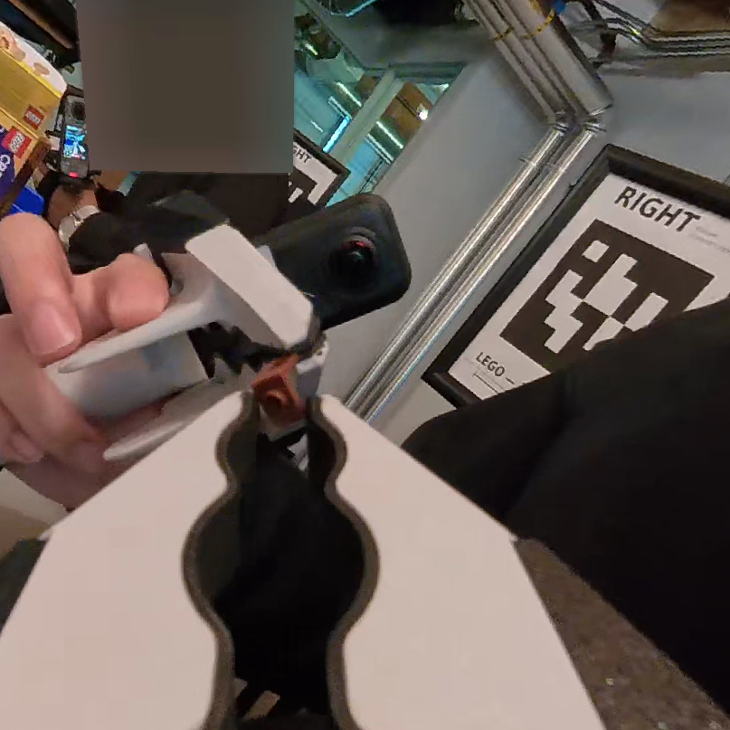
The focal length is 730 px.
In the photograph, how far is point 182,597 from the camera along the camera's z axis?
3.22 inches

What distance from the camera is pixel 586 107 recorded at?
407.0 centimetres

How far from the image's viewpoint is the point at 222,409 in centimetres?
12.4

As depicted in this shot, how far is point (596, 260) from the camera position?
31.76 inches

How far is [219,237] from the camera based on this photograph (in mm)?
197

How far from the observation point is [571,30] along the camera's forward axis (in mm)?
4154

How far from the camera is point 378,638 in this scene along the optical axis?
7.9 cm
